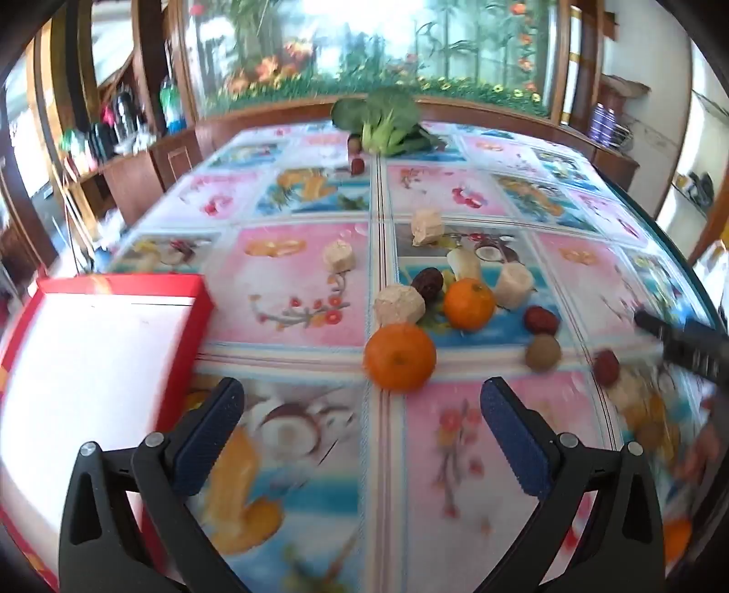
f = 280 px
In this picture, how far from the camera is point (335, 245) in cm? 20.3 cm
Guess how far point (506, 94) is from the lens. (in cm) 93.1 cm
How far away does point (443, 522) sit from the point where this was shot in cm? 9.4 cm
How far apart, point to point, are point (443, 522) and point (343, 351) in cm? 10.8 cm
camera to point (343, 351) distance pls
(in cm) 16.0 cm
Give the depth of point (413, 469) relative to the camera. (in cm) 11.4 cm
